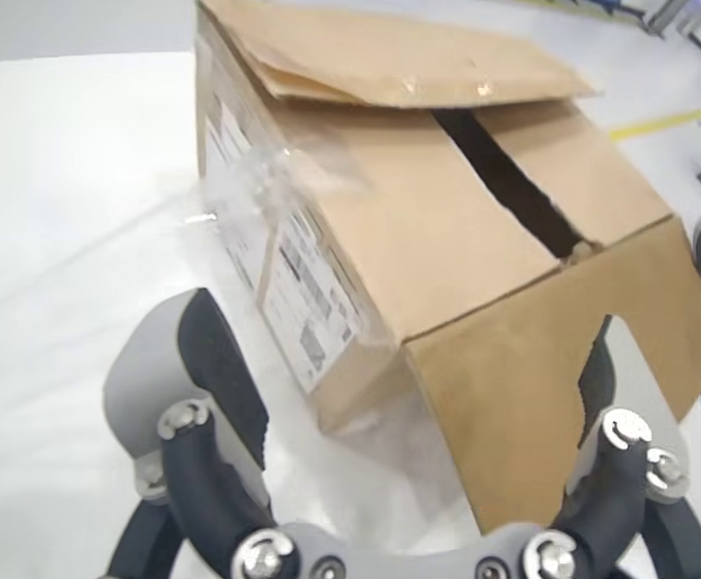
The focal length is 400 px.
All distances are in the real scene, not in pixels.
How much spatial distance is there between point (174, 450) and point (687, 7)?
6.863 metres

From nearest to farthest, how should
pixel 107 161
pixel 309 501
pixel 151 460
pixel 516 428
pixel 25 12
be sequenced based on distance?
pixel 151 460
pixel 516 428
pixel 309 501
pixel 107 161
pixel 25 12

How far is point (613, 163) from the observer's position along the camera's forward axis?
30.4cm

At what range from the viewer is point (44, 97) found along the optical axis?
38.3 centimetres

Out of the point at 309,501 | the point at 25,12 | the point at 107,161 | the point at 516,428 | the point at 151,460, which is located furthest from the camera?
the point at 25,12

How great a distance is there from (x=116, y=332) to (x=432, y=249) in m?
0.233

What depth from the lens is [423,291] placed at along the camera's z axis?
17.6cm

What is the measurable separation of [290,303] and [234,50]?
0.467ft

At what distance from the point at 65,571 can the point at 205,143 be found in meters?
0.274

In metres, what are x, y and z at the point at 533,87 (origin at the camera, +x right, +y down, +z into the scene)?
(0.138, -0.155, 0.282)

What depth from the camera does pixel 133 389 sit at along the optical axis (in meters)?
0.088

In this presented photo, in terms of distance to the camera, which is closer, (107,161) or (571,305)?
(571,305)

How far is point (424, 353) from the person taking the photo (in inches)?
6.25

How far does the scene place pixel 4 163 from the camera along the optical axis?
0.338m

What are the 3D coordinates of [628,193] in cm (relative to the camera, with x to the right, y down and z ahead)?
(22.2, -7.8, 28.6)

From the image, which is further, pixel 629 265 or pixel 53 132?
pixel 53 132

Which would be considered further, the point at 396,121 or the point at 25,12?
the point at 25,12

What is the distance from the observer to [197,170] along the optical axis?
386mm

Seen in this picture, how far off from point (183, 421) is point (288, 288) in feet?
0.542

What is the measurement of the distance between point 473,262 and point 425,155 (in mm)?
72

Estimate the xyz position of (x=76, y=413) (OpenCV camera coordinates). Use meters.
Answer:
(-0.169, 0.077, 0.262)

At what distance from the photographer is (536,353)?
183 millimetres

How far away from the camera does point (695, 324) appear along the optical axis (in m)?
0.266
